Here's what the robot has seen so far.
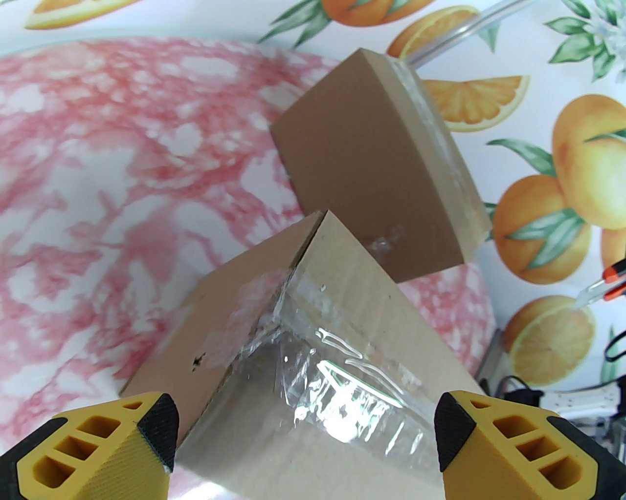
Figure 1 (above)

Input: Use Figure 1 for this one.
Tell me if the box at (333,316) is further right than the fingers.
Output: yes
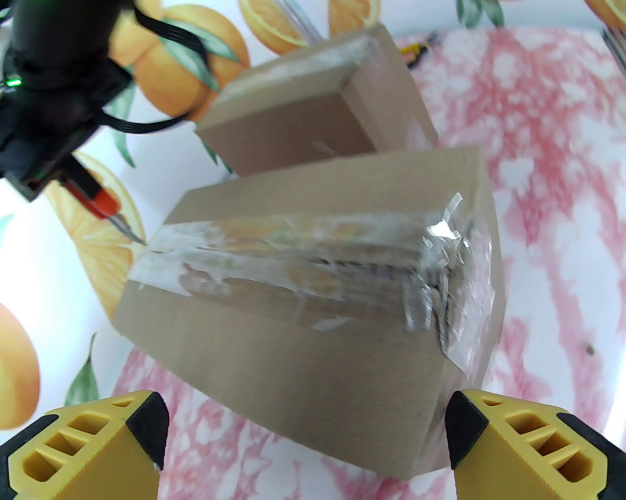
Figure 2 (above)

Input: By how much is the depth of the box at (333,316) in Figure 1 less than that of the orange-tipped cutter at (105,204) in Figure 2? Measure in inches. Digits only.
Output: 1.8
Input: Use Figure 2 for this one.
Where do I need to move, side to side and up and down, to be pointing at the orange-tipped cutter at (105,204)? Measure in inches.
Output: 4.9 to the left, 1.0 up
